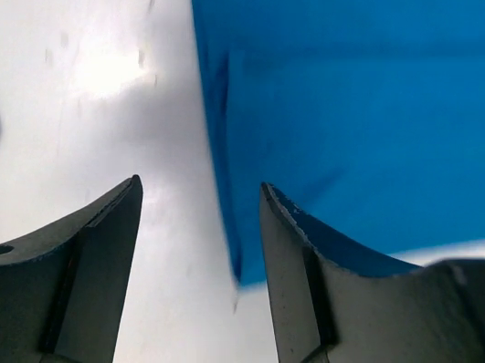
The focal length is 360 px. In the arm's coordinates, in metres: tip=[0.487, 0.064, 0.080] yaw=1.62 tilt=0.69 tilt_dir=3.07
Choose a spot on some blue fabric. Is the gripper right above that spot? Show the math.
Blue fabric: pixel (353, 41)
Going straight down, the gripper lands at: (194, 154)
Gap right in the image ≈ 0.091 m
Gap up in the image ≈ 0.067 m
Image right, in the arm's axes = (cos(yaw), sin(yaw)) = (cos(1.62), sin(1.62)) = (-0.049, 0.999)
Image up, in the arm's axes = (-sin(yaw), cos(yaw)) = (-0.999, -0.049)
Move = gap right × image right + gap up × image up = 0.091 × (-0.049, 0.999) + 0.067 × (-0.999, -0.049) = (-0.071, 0.088) m
Target = tip + move = (0.487, 0.064) + (-0.071, 0.088) = (0.416, 0.152) m
Length of the move = √((-0.071)² + 0.088²) = 0.113 m
Lined up (within 0.02 m)? 0.113 ≥ 0.02, so no
